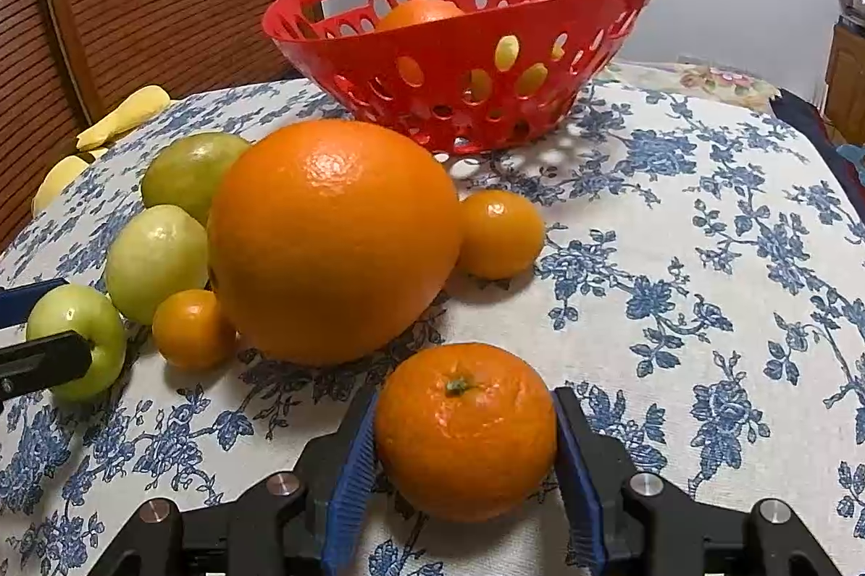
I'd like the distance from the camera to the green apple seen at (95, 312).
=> 13.3 cm
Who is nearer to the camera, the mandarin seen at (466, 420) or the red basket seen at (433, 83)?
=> the mandarin
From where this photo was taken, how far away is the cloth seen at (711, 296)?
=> 16.5 cm
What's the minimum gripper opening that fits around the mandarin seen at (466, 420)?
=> 4.2 cm
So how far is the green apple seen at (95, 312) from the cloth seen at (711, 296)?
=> 25.0 cm
